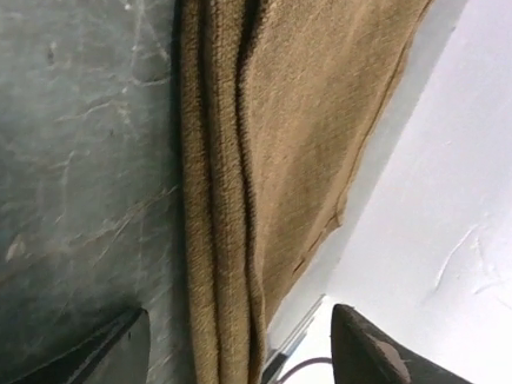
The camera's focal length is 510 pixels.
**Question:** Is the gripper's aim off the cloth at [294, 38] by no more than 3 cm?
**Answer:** no

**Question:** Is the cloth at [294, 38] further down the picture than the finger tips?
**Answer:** No.

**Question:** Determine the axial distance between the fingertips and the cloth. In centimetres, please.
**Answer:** 4.9 cm ahead.

